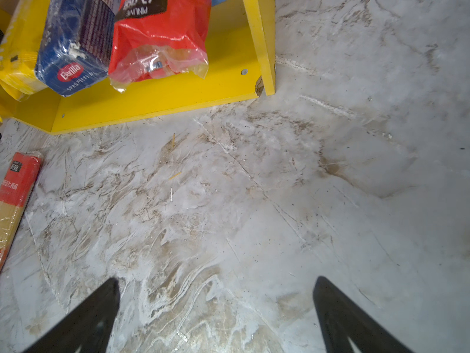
To be in line with the red-ended pack located at (159, 28), the fingertips should slide 0.034 m to the left.
The side of the gripper that the Barilla pack located at (75, 49) is on is the left.
The along-axis distance from the fingertips to the red-ended pack located at (159, 28) works out to 0.090 m.
With the gripper as reference, the yellow-ended pack located at (16, 58) sits to the left.
In the wrist camera image, the vertical offset of the Barilla pack located at (75, 49) from the gripper's pointing line is 0.100 m up.
